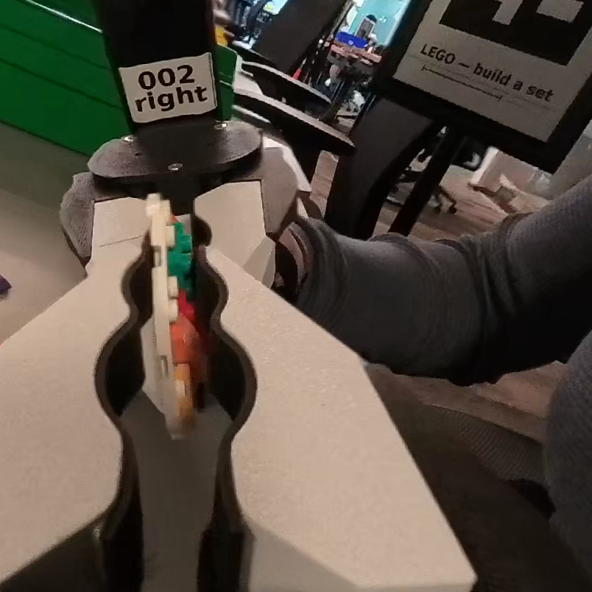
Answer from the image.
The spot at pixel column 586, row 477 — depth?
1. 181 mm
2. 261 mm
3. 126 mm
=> 2
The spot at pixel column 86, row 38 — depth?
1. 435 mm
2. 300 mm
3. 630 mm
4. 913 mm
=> 1
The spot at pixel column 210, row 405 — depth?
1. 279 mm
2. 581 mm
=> 1
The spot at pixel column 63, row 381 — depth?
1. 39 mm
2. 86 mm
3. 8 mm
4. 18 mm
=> 2
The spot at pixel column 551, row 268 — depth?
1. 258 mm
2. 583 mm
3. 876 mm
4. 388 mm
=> 4
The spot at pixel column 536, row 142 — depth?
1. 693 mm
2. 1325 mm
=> 1
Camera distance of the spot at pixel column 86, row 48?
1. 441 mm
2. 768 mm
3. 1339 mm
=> 1
